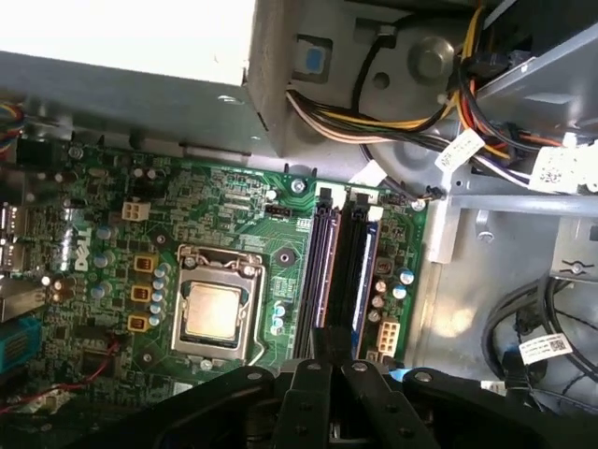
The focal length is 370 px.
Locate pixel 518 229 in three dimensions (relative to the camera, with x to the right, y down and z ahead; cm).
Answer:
(14.2, 0.1, 23.8)

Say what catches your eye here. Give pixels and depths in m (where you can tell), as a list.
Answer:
- cables (551, 316)
- processor socket (215, 310): 0.219 m
- green motherboard (112, 235): 0.218 m

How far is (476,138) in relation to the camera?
188mm

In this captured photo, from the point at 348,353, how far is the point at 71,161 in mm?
193

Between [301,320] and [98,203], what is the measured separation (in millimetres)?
139

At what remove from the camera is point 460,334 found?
245 mm

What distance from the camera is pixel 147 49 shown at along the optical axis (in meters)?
0.07

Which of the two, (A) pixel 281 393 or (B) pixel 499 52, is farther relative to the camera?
(B) pixel 499 52

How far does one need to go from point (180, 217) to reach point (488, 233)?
0.17 meters

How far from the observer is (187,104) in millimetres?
102

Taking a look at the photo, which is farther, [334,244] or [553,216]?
[553,216]

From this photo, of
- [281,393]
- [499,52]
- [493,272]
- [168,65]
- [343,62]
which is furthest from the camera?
[493,272]

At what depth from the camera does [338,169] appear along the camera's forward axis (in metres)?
0.23

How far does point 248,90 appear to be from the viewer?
0.261ft

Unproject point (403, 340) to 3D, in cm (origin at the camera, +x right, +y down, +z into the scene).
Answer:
(6.4, 6.9, 22.8)

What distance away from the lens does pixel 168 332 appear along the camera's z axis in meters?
0.22

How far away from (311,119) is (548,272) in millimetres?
167

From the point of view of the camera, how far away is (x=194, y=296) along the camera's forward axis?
0.22m
